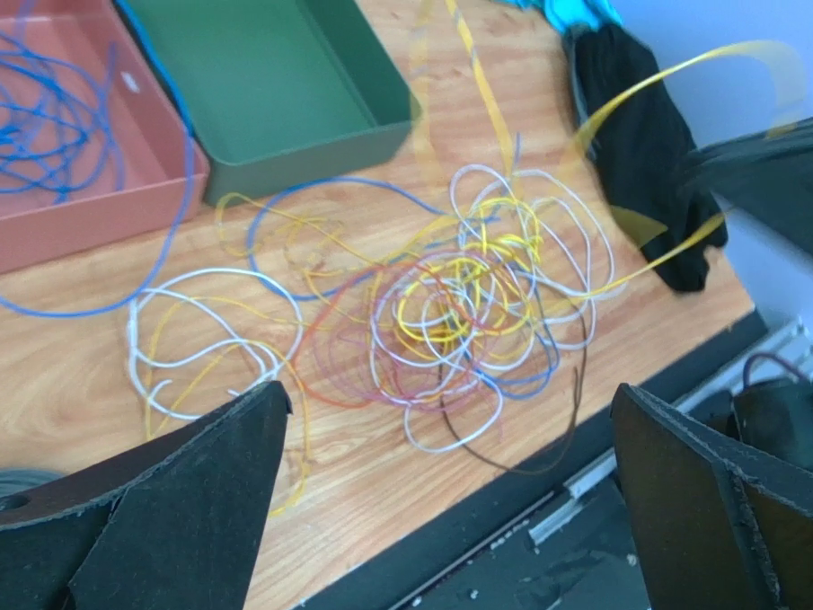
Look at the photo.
The side offset from the fingertips to the green tray at (278, 66) works out to 15.1 cm to the left.
The arm's lateral step to align the jaws with the red tray at (30, 230) is 23.3 cm to the left.
